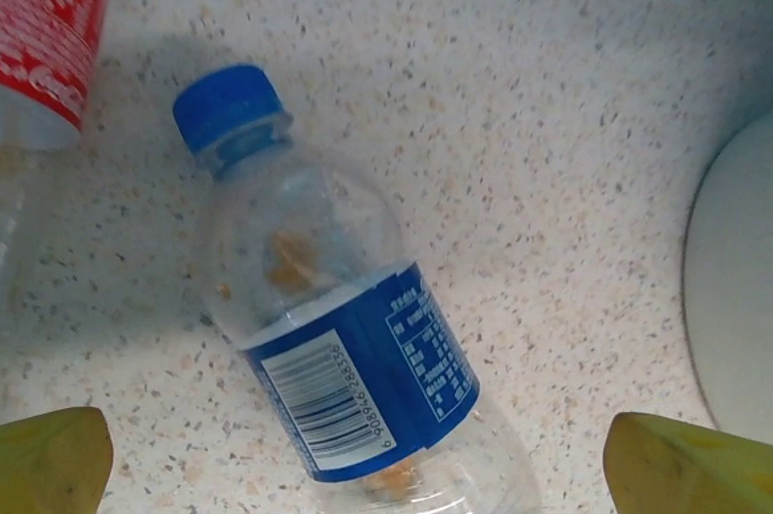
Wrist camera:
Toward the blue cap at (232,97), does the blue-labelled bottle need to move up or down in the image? up
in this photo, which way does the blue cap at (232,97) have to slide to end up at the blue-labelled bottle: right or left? right
